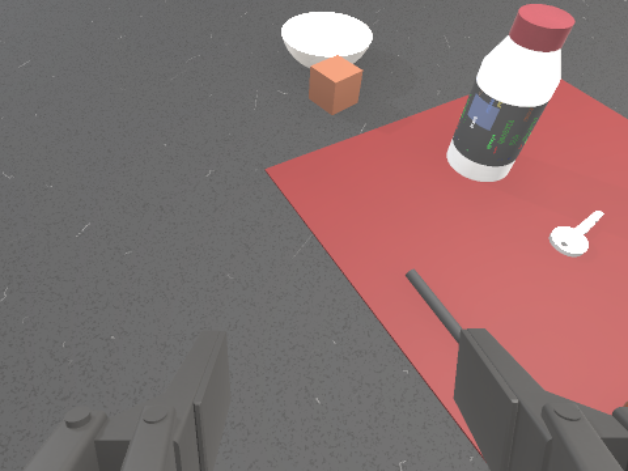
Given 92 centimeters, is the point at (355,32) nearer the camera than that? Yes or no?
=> Yes
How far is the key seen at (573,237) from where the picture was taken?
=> Looking through the camera, the key seen at (573,237) is about 28.0 centimeters away.
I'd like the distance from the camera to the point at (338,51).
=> Measured from the camera, the point at (338,51) is 40.9 centimeters away.
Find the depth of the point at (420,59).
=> The point at (420,59) sits 41.6 centimeters from the camera.
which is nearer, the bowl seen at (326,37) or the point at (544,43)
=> Between the point at (544,43) and the bowl seen at (326,37), the nearer to the camera turns out to be the point at (544,43).
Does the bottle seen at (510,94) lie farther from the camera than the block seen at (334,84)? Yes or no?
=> No
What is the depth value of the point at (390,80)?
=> The point at (390,80) appears at a camera distance of 39.1 centimeters.
